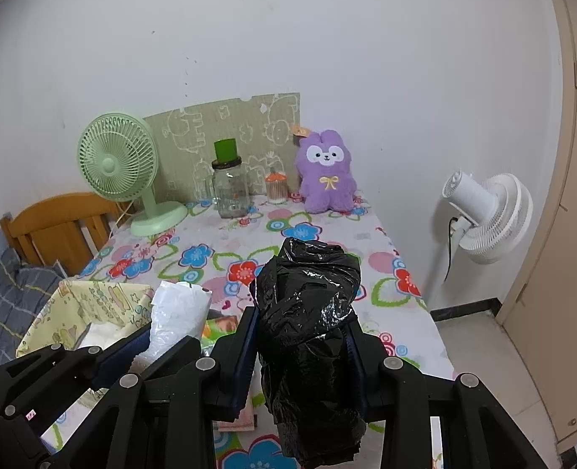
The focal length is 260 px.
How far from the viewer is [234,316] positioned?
10.95 inches

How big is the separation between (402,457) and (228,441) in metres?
0.248

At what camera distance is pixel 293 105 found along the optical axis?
0.625 m

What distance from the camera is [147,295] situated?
266 millimetres

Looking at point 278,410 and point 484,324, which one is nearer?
point 278,410

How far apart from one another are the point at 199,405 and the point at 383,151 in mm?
753

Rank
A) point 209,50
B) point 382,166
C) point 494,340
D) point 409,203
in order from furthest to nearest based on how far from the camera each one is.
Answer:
1. point 494,340
2. point 409,203
3. point 382,166
4. point 209,50

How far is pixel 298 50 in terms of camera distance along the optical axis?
21.40 inches

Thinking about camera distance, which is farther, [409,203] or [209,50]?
[409,203]

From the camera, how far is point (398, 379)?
2.48 inches

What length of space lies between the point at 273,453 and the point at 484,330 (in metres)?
1.336

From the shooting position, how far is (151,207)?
62.6cm

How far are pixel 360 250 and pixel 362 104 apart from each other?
0.414 meters

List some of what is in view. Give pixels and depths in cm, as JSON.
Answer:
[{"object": "crumpled black plastic bag", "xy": [309, 331], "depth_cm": 8.6}, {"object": "white fan", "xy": [489, 217], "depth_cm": 55.6}]

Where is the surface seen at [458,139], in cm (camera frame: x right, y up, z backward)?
(52.9, 30.8, -64.9)

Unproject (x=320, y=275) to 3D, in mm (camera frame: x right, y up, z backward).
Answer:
(13, -17, -108)

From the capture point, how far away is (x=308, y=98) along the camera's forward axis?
61.4 cm

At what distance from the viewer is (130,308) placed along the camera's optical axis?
292 millimetres
